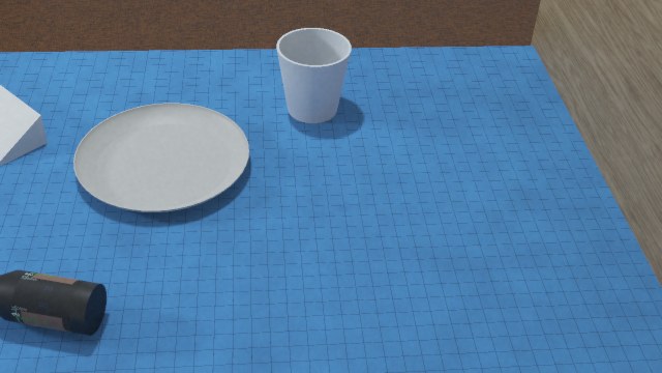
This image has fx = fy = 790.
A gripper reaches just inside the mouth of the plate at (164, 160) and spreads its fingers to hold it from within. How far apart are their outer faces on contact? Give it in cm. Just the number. 20
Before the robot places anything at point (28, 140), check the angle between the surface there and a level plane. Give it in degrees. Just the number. 90
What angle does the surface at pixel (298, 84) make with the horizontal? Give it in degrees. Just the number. 81
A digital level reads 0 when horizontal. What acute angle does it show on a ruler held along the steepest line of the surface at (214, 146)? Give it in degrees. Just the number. 0
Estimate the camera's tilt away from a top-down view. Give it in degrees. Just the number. 49
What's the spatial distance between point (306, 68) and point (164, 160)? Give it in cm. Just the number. 20
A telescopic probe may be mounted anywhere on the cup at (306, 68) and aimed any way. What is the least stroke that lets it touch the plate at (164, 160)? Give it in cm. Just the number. 8
